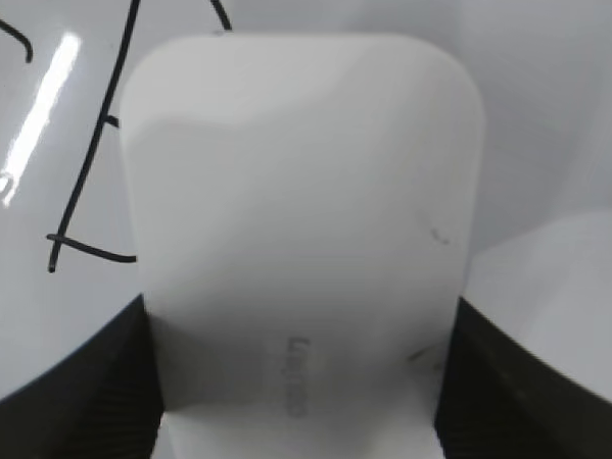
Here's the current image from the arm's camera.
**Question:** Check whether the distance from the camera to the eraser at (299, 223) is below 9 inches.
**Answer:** Yes

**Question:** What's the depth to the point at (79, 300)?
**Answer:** Approximately 6.8 inches

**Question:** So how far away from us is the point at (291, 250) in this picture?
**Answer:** Approximately 3.8 inches

